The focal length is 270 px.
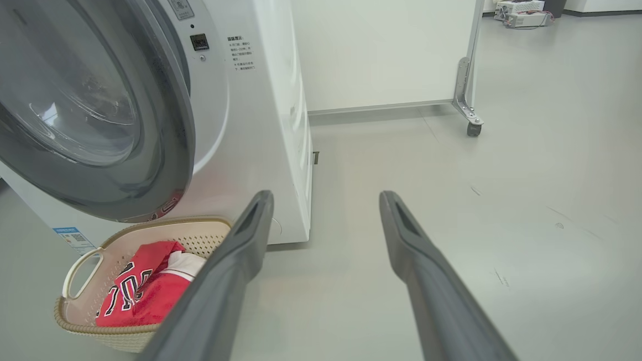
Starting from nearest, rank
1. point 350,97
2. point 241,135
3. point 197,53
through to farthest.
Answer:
point 197,53 < point 241,135 < point 350,97

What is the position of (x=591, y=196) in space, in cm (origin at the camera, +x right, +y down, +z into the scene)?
(64.2, 3.8, 63.7)

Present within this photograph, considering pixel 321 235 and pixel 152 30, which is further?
pixel 321 235

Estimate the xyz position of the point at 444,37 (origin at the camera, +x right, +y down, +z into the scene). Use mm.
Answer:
(385, -445, 835)

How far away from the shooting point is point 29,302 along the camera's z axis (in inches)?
21.88

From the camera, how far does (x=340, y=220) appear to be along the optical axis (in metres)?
0.659

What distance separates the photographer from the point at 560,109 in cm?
97.6

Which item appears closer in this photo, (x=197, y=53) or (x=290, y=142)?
(x=197, y=53)

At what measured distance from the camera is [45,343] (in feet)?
1.581

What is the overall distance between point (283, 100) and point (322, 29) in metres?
0.530

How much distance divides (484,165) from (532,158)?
14.3cm

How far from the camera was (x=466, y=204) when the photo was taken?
664 millimetres

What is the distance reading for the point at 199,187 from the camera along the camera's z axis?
47.8 cm

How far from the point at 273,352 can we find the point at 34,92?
0.562m

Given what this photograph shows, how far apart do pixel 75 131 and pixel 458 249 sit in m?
0.736

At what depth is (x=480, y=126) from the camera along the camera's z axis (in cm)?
86.7

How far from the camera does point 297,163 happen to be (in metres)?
0.516

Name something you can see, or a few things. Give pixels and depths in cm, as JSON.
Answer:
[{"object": "grey floor", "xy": [515, 196], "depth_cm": 66.5}, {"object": "washing machine", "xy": [255, 114], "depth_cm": 39.1}]
